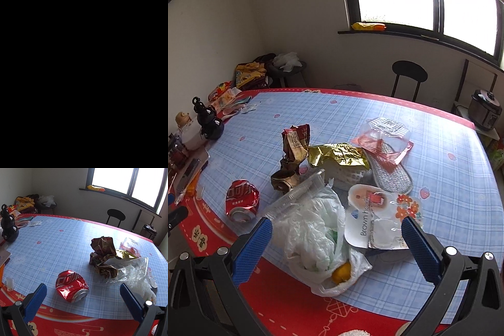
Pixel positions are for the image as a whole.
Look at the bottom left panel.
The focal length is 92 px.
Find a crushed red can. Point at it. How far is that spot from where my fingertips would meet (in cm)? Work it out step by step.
Where the fingertips would meet: at (83, 282), depth ≈ 13.1 cm
Crushed red can: at (72, 286), depth ≈ 27.6 cm
Forward = object depth - fingertip depth = 27.6 - 13.1 = 14.5 cm
Right of the fingertips ≈ -3.6 cm
Down from the fingertips ≈ 5.0 cm
Distance = √(forward² + right² + down²) = √(14.5² + (-3.6)² + 5.0²) = 15.8 cm
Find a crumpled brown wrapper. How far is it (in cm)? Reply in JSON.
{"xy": [103, 255], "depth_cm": 33.3}
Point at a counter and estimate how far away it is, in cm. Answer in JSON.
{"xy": [54, 240], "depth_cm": 44.9}
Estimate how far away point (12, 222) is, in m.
0.350
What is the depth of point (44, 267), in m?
0.334
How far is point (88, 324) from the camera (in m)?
0.220
